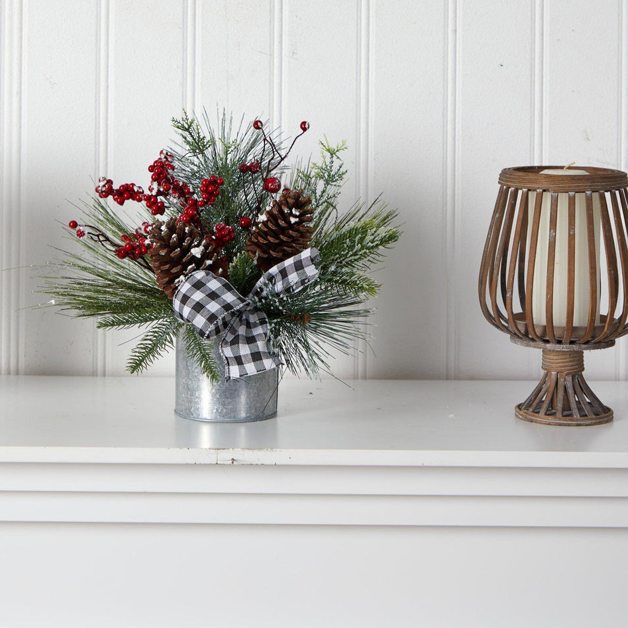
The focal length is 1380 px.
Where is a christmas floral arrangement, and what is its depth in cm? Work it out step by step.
Pixel: (228, 254)
Opposite edges: (52, 263), (396, 237)
Size in the image = √((396 − 52)² + (263 − 237)²) = 345 px
Real size ≈ 33.8 cm
Depth = focal length × real size / size in the image = 1380 × 33.8 / 345 = 135.2 cm
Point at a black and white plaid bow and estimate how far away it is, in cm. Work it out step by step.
Pixel: (240, 311)
Opposite edges: (199, 334), (318, 258)
Size in the image = √((318 − 199)² + (334 − 258)²) = 141 px
Real size ≈ 13.1 cm
Depth = focal length × real size / size in the image = 1380 × 13.1 / 141 = 128.2 cm
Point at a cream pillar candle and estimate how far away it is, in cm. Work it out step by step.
Pixel: (564, 256)
Opposite edges: (561, 326), (564, 169)
Size in the image = √((564 − 561)² + (326 − 169)²) = 157 px
Real size ≈ 15.4 cm
Depth = focal length × real size / size in the image = 1380 × 15.4 / 157 = 135.4 cm
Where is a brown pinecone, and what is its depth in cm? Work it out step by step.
Pixel: (281, 230)
Opposite edges: (256, 264), (307, 195)
Size in the image = √((307 − 256)² + (264 − 195)²) = 86 px
Real size ≈ 8.1 cm
Depth = focal length × real size / size in the image = 1380 × 8.1 / 86 = 130.0 cm
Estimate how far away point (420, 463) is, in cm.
126.9
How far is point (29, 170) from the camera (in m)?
1.567
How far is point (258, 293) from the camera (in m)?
1.328
